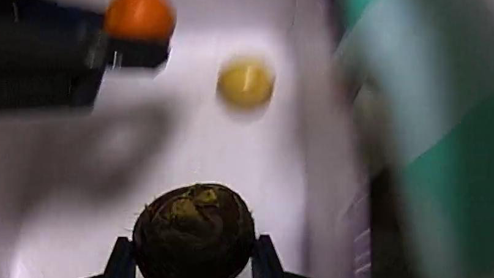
Prompt: Would the camera flash's light be weaker by the time it reached the dark brown wrinkled fruit located at (193, 239) than at the yellow fruit located at (246, 79)?
Response: no

Prompt: Which statement about distance from the camera is true: the yellow fruit located at (246, 79) is nearer or the dark brown wrinkled fruit located at (193, 239) is nearer?
Response: the dark brown wrinkled fruit is nearer

Prompt: A scan reads the image's pixels row by row starting from the top. Which does it reach first, the dark brown wrinkled fruit located at (193, 239) or the yellow fruit located at (246, 79)?
Response: the yellow fruit

